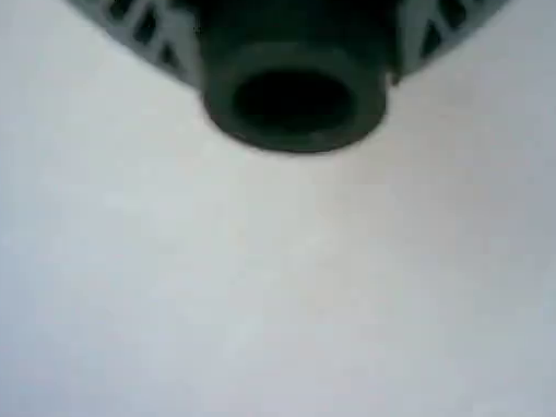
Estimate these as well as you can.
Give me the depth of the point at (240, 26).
~7.2 centimeters.
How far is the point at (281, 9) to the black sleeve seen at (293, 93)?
~2.0 centimeters.
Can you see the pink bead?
No.
